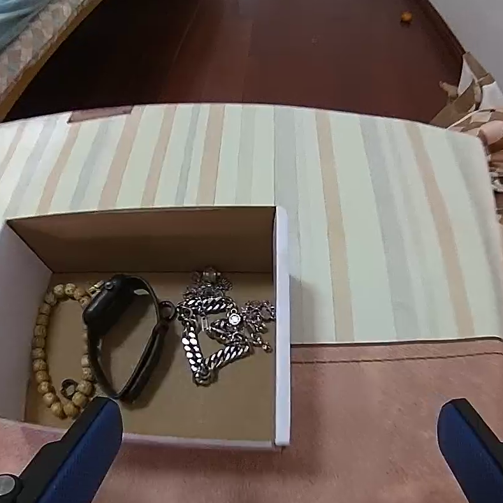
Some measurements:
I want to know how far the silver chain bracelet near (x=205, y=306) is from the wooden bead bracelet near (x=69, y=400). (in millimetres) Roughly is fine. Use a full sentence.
A straight line from the silver chain bracelet near (x=205, y=306) to the wooden bead bracelet near (x=69, y=400) would be 109 millimetres long.
